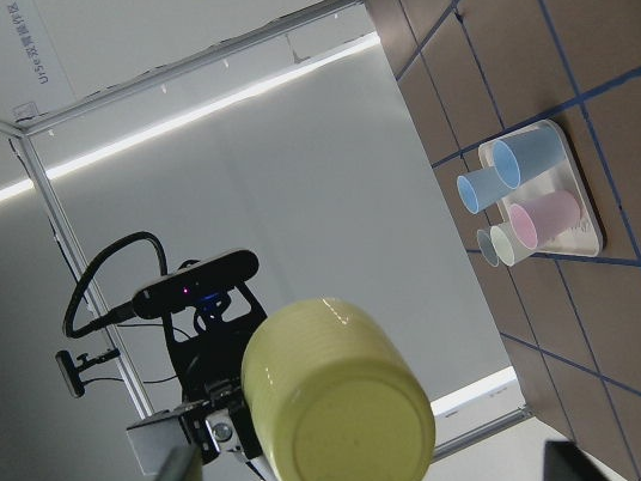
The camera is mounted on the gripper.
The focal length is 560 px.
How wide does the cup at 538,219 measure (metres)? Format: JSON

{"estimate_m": 0.064}

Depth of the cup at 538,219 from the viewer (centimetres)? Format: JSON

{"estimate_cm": 83.6}

